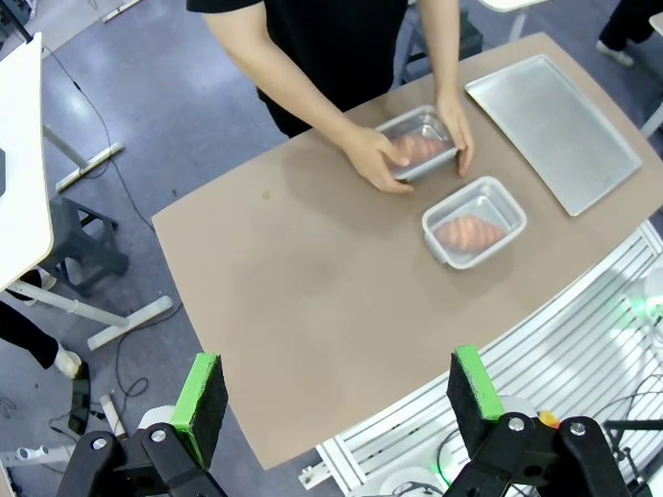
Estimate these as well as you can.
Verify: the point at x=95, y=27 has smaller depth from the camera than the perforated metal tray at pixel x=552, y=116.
No.
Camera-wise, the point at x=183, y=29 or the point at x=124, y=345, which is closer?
The point at x=124, y=345.
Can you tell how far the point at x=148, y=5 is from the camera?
8 ft.
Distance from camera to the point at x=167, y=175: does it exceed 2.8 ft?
Yes.
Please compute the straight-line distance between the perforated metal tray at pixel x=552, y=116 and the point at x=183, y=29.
8 ft.
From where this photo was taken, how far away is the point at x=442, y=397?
3 ft.
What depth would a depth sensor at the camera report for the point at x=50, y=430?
5 ft.
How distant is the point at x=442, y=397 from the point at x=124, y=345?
5 ft.
